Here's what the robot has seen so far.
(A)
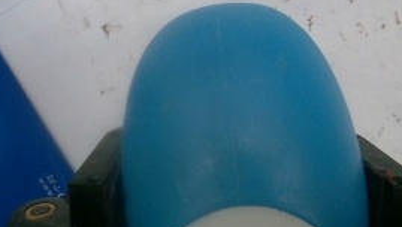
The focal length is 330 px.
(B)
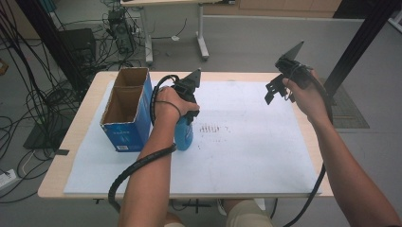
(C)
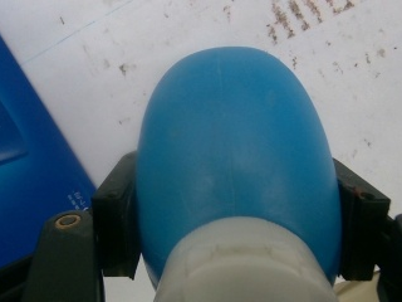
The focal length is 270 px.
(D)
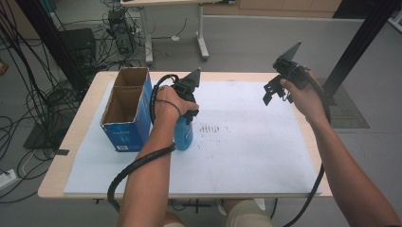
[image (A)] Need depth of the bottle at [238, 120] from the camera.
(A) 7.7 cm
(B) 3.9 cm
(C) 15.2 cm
A
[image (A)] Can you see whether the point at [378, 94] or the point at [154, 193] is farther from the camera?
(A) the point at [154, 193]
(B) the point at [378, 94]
B
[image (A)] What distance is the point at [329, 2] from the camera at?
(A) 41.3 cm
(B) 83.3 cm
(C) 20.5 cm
C
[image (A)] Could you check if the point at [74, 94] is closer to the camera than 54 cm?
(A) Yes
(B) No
A
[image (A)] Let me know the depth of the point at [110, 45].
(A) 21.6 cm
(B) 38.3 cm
A
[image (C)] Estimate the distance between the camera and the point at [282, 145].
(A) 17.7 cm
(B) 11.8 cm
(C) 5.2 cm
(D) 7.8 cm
D
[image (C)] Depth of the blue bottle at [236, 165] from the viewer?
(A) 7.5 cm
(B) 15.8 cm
A
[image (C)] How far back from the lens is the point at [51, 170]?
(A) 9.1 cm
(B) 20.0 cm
B
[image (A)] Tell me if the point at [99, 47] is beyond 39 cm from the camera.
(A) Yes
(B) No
B
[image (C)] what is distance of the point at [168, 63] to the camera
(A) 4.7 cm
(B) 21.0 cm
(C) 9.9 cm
B
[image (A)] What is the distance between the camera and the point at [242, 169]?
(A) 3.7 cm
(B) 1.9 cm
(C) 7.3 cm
C
